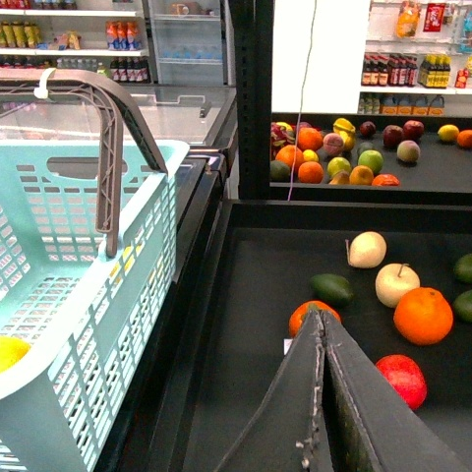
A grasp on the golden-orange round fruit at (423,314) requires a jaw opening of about nine centimetres.
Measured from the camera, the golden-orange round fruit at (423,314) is sixty-five centimetres away.
